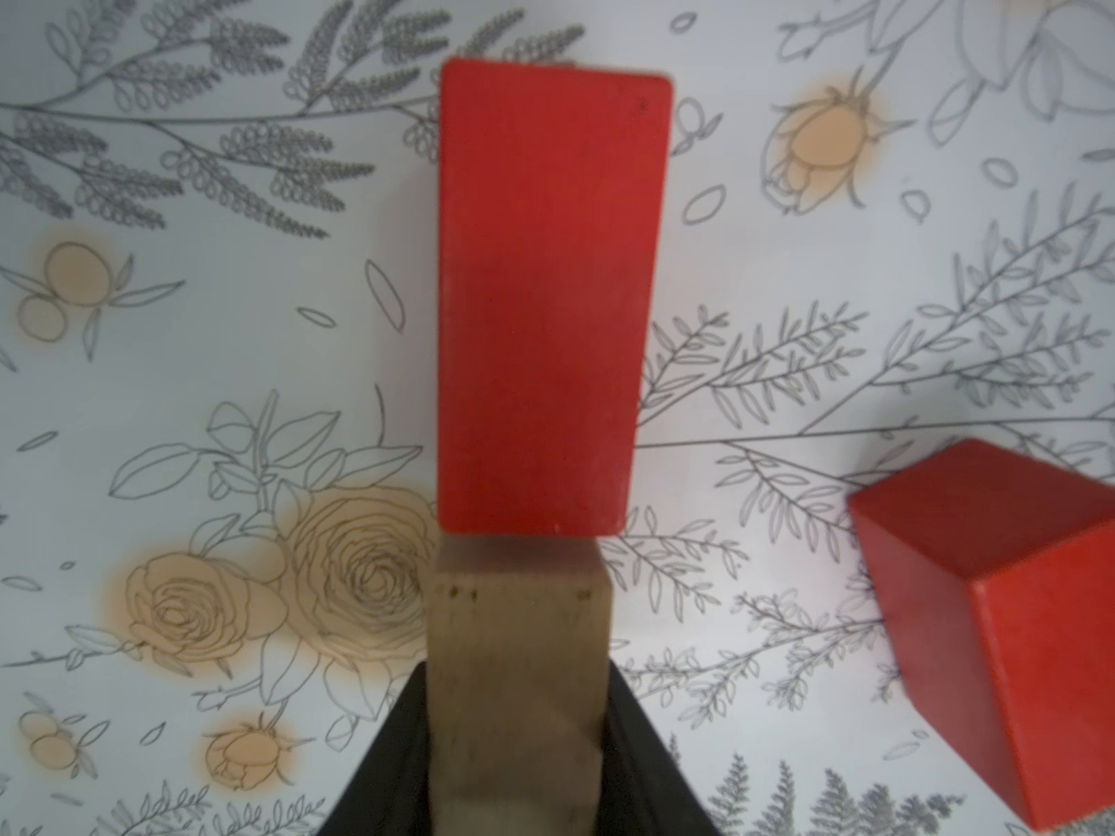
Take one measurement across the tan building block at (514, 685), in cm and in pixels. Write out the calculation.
True span ≈ 2.8 cm
Endpoints: (426, 685), (607, 685)
Span in the image = 607 − 426 = 181 px
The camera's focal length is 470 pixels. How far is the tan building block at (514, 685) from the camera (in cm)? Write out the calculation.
Distance = focal length × true span / span in the image = 470 × 2.8 / 181 = 7.3 cm
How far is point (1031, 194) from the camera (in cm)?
8.7
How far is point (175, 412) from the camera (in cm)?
9.3
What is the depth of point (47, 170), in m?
0.08
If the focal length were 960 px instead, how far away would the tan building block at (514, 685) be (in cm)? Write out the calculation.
Distance = focal length × true span / span in the image = 960 × 2.8 / 181 = 14.9 cm
